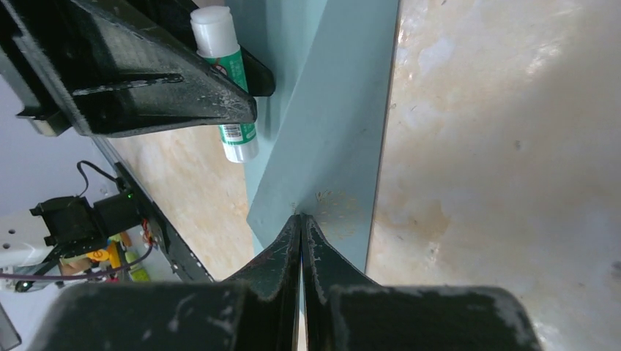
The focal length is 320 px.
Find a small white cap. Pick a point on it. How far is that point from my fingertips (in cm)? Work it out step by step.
Where the fingertips would meet: pixel (302, 221), depth ~ 14.9 cm
Small white cap: pixel (212, 18), depth ~ 13.0 cm
Forward = object depth - fingertip depth = 13.0 - 14.9 = -1.9 cm
Right of the fingertips ~ -3.6 cm
Down from the fingertips ~ -8.6 cm
Total distance = sqrt(forward**2 + right**2 + down**2) = sqrt((-1.9)**2 + (-3.6)**2 + (-8.6)**2) = 9.5 cm
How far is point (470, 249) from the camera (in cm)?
12.0
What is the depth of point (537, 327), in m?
0.11
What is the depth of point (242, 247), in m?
0.29
